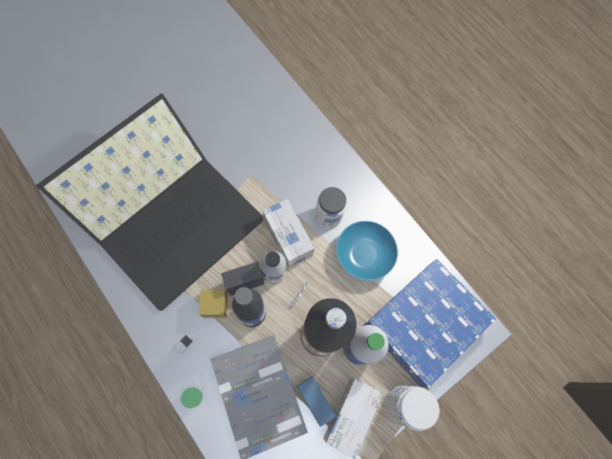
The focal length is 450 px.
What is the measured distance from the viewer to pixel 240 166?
1.11m

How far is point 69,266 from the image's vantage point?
183.0 cm

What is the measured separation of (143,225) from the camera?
103.3 centimetres

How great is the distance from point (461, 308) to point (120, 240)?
770 millimetres

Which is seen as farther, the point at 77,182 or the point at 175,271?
the point at 175,271

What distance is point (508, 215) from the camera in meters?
2.00

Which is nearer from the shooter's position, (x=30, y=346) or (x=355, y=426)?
(x=355, y=426)

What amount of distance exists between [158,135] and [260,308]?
1.487 feet

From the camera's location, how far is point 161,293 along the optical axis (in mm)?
986

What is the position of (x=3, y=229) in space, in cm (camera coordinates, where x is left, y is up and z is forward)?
(126.4, -0.2, 186.5)

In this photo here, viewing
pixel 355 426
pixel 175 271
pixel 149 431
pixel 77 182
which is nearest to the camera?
pixel 355 426

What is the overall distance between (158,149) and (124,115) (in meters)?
0.22

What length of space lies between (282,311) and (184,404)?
0.903 ft

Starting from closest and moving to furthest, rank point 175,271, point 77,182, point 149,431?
point 77,182
point 175,271
point 149,431

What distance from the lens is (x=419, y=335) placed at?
3.058 feet

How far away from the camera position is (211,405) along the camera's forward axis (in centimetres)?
93.1

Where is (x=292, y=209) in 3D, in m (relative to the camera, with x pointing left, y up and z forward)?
(0.031, 0.044, 0.999)

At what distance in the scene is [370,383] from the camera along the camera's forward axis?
95.8 cm

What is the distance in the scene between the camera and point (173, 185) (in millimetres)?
1066

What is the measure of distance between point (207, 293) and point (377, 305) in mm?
377

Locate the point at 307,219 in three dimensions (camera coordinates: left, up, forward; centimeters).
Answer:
(-0.3, 2.4, 107.2)

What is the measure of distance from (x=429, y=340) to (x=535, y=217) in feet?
4.43

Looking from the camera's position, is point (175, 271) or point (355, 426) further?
point (175, 271)
